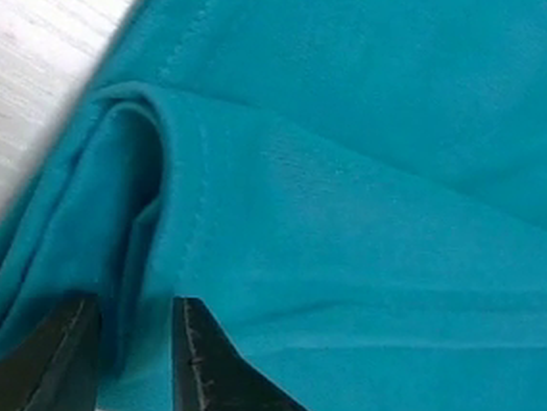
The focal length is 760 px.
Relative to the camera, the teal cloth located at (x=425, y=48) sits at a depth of 17.6 centimeters.
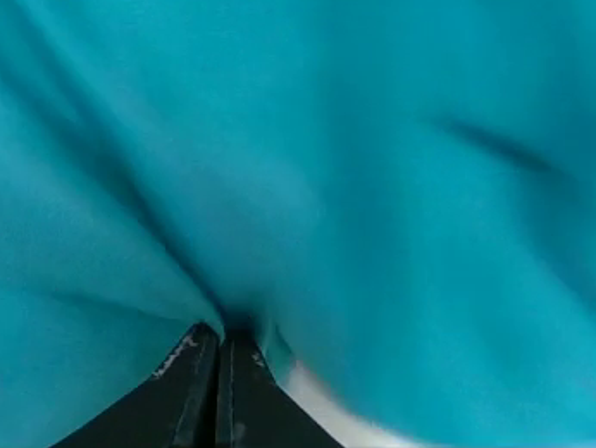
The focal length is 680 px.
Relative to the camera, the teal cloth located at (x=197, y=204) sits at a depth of 16.6 centimeters.
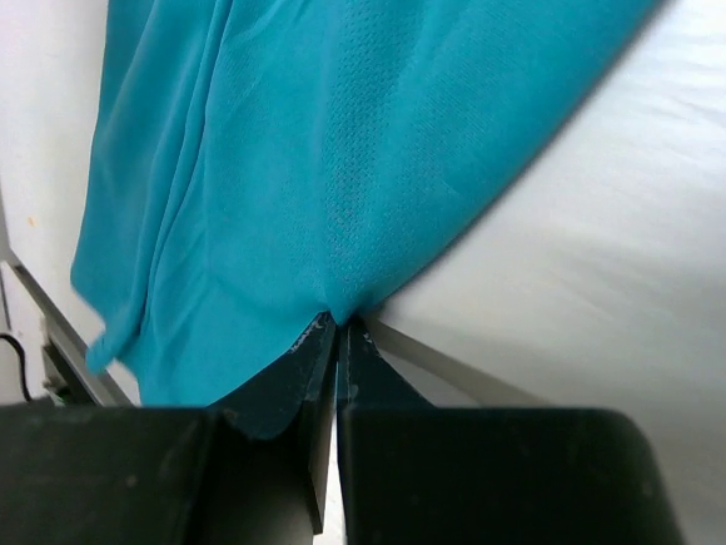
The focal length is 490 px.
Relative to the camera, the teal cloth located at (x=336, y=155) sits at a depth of 13.4 centimeters.
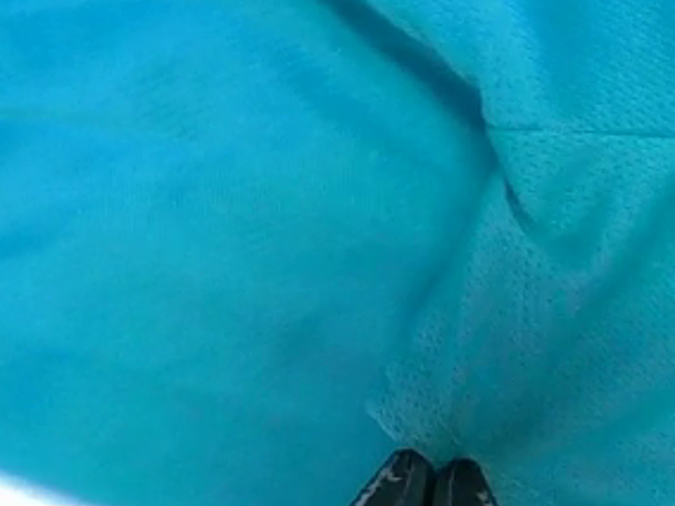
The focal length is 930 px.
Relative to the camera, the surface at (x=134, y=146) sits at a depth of 17.9 centimeters.
